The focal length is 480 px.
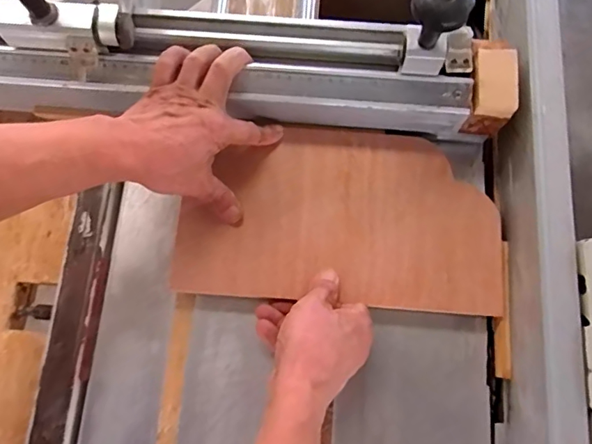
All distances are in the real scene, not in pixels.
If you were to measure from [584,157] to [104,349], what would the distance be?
52.9 cm

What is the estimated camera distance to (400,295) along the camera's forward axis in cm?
45.4

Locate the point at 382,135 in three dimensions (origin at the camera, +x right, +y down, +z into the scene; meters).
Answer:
(0.090, -0.090, 0.496)

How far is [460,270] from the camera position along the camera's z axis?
453 mm

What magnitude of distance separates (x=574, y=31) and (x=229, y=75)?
40.6cm

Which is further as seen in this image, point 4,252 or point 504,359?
point 4,252

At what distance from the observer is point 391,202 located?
0.474 metres

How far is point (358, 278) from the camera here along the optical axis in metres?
0.458

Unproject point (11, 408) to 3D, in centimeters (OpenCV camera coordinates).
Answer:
(-27.3, 18.0, 45.8)

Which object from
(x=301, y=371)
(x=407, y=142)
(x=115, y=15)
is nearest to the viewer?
(x=301, y=371)

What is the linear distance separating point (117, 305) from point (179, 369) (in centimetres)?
9.0

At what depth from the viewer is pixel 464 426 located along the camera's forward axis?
0.439m

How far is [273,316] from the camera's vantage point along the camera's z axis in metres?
0.450

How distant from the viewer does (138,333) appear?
1.525 feet

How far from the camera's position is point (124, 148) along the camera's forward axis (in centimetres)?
37.5

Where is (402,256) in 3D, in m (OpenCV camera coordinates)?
(0.103, 0.033, 0.461)

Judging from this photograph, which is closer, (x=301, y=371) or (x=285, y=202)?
(x=301, y=371)

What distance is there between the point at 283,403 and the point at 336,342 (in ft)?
0.212

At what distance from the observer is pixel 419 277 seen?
1.493ft

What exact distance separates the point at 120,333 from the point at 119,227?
0.107 metres

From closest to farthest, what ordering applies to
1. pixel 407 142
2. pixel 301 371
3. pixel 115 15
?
pixel 301 371
pixel 115 15
pixel 407 142

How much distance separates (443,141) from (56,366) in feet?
1.505
